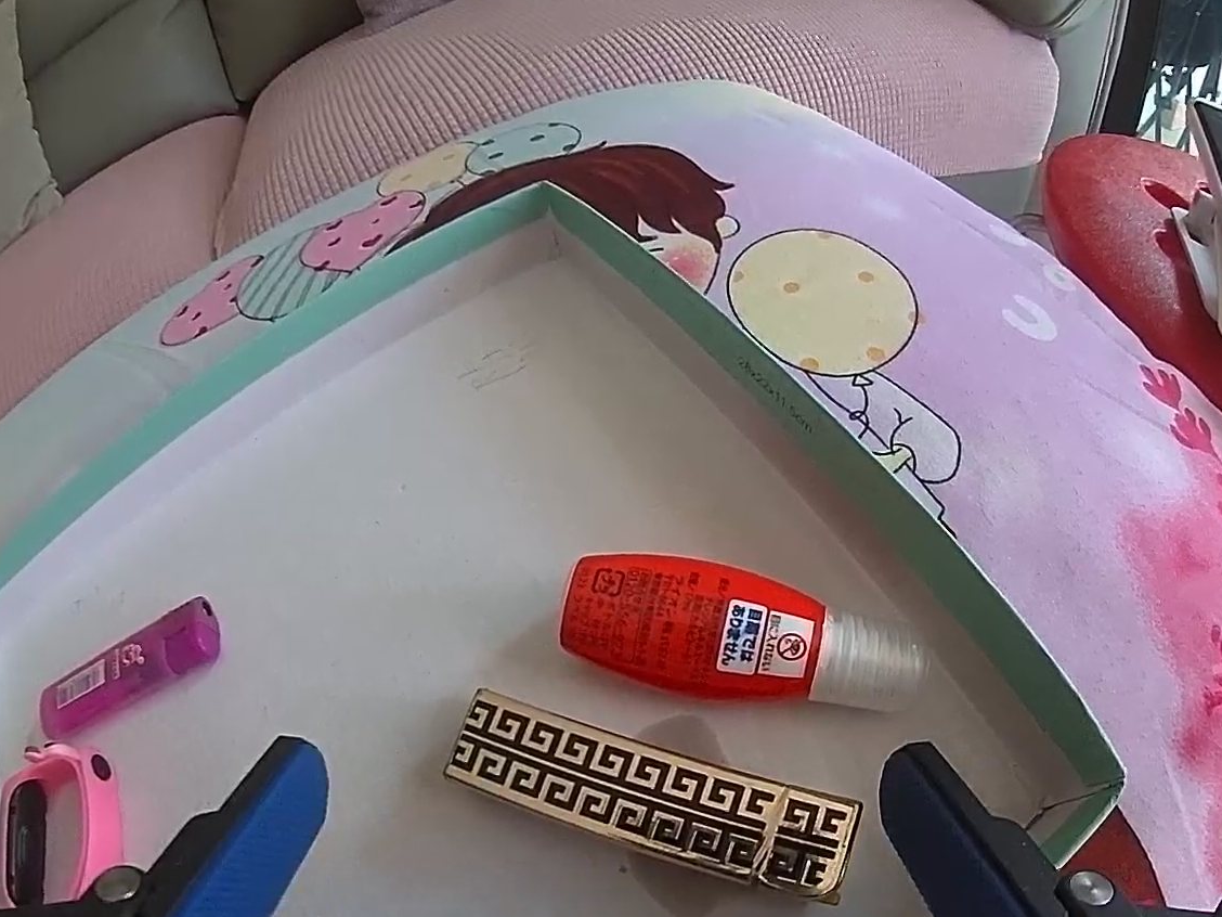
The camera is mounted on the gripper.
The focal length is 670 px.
The true width of the red glue bottle @ column 673, row 622 is 25 millimeters.
From where the picture was taken, the red glue bottle @ column 673, row 622 is about 129 millimeters away.
